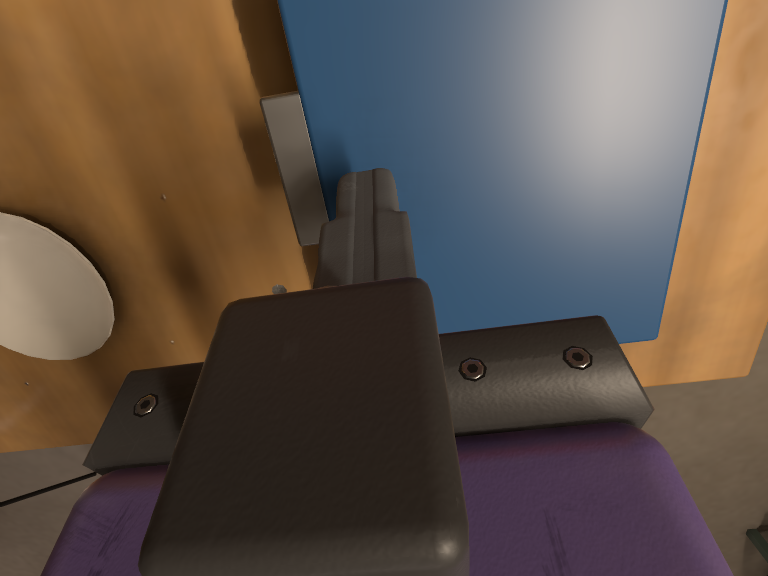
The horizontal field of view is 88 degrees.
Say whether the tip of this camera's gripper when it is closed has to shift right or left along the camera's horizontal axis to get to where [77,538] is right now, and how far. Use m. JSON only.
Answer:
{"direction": "left", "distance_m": 0.041}

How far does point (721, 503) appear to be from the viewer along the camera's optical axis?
1.80 meters

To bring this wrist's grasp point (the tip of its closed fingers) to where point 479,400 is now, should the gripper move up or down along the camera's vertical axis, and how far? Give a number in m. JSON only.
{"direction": "down", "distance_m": 0.052}

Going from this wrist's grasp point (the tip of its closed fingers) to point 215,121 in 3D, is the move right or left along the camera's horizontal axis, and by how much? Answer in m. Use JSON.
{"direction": "left", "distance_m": 0.097}

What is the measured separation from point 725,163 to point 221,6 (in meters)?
0.31

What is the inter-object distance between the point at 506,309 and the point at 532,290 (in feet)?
0.06

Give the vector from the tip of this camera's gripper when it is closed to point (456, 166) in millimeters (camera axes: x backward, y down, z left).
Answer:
(-25, -21, -38)

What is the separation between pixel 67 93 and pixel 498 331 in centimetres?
28.9

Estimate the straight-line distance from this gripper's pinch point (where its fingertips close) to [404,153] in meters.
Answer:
0.04

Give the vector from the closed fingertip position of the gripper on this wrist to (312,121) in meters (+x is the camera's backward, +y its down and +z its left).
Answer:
(-0.017, -0.038, 0.026)

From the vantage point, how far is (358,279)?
0.343 ft

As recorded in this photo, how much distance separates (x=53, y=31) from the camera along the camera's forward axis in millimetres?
218

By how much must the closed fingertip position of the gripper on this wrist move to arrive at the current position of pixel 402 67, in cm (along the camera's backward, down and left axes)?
(-0.6, -5.6, -1.3)

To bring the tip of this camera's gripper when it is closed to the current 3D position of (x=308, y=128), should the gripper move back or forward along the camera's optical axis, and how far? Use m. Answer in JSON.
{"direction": "forward", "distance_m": 0.019}

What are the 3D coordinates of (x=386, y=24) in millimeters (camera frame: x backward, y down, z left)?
(-154, -102, -1)

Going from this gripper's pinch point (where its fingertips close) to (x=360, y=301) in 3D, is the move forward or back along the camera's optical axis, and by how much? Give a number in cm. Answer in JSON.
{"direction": "back", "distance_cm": 10.0}

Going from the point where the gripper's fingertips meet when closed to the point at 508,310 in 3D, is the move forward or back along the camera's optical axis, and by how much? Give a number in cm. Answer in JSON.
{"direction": "forward", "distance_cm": 6.1}

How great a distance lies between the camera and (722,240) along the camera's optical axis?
0.887ft

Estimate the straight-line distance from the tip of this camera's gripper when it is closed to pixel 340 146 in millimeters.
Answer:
39

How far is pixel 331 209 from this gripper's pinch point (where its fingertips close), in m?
0.04
